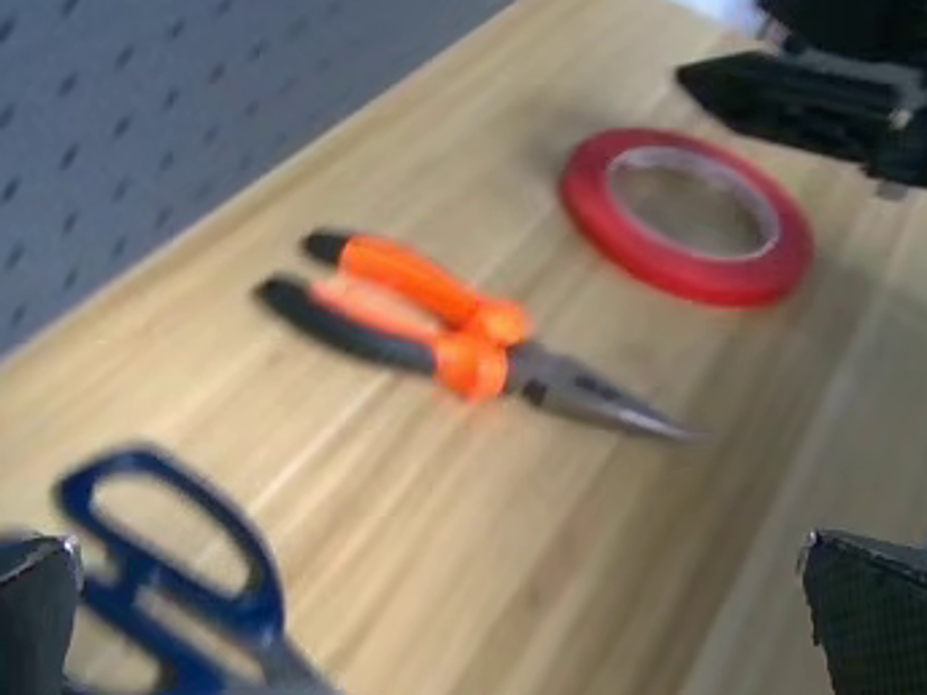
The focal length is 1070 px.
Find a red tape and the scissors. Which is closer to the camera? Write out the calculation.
Red tape: at (720, 282), depth ~ 41.8 cm
Scissors: at (487, 352), depth ~ 36.6 cm
Compare the depths: 36.6 < 41.8
Closer to the camera: scissors
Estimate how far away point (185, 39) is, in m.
0.332
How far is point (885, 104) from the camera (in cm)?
36.5
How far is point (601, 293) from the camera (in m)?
0.413
